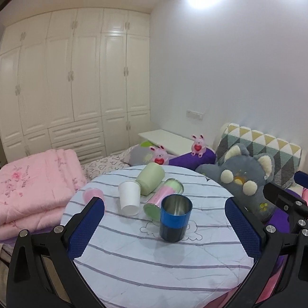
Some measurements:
Estimate how far from the lens the white cup @ 129,198 is. [mm] Roughly is fine. 388 millimeters
Estimate how far from the lens the round striped table @ 157,265 is. [mm] Roughly is fine. 243 millimeters
Does the patterned cushion @ 266,144 appear closer to the camera than the pale green cup @ 150,179 in this picture? (yes/no) No
